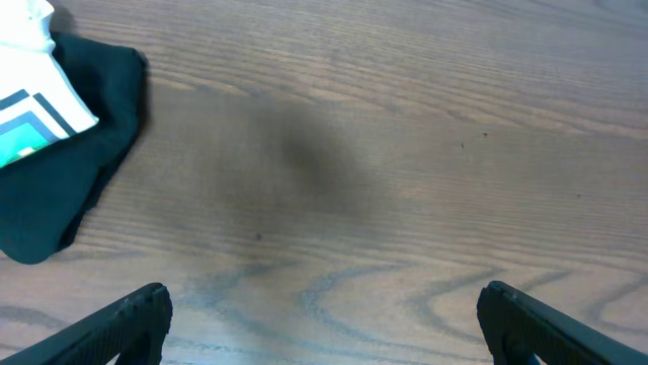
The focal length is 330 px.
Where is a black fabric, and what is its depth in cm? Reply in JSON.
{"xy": [53, 183], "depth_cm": 26.9}
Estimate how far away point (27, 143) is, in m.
0.238
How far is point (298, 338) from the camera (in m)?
0.294
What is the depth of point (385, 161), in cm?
37.0
